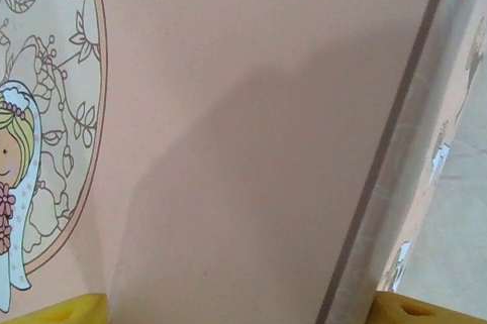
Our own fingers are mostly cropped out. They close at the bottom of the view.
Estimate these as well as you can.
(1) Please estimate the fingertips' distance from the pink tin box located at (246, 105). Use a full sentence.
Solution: From the fingertips, the distance to the pink tin box located at (246, 105) comes to 2.0in.
